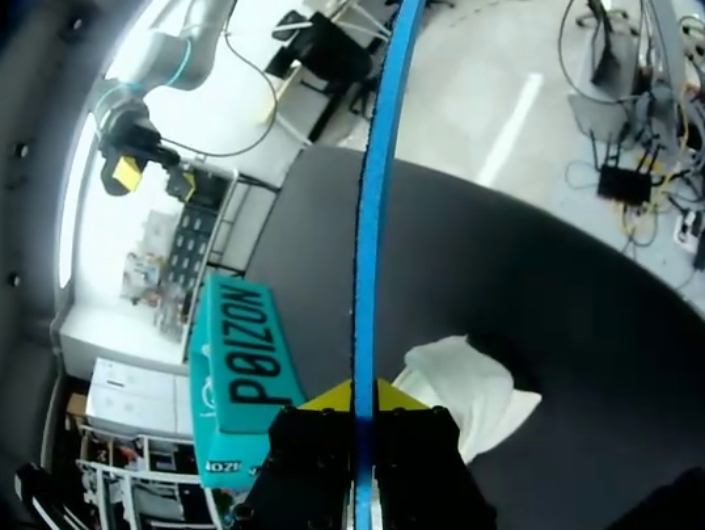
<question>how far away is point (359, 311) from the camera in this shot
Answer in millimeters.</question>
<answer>88 mm</answer>
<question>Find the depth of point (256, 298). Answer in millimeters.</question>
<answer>601 mm</answer>
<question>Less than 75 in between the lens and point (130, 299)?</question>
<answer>No</answer>
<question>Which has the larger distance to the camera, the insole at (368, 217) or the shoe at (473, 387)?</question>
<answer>The shoe</answer>
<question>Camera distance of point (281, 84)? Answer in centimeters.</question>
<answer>218.2 cm</answer>
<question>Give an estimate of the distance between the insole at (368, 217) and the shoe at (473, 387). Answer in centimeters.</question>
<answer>11.7 cm</answer>
